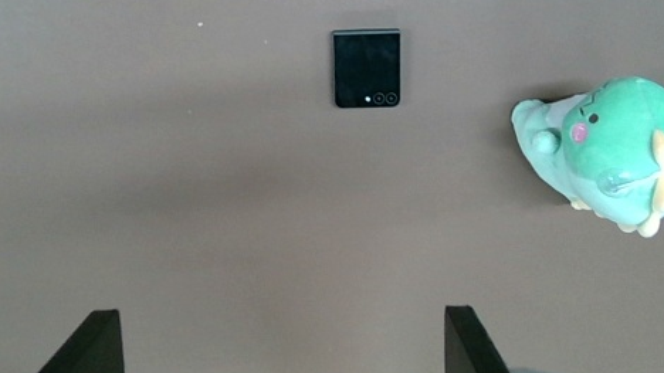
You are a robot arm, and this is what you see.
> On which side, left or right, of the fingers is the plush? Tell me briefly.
From what I can see, right.
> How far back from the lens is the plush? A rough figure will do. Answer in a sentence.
I'd say 438 millimeters.
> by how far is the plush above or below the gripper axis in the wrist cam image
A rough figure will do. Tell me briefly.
4 millimeters up in the tool frame.
